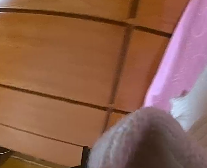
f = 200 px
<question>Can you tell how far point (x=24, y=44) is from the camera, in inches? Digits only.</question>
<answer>25.2</answer>
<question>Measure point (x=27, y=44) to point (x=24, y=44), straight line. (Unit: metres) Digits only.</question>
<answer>0.011</answer>
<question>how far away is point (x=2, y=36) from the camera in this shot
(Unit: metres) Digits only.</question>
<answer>0.626</answer>
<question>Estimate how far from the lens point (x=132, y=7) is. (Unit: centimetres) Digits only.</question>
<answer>49.2</answer>
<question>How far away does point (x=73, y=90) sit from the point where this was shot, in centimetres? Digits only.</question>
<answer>76.4</answer>
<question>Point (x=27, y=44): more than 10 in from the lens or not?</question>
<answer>Yep</answer>
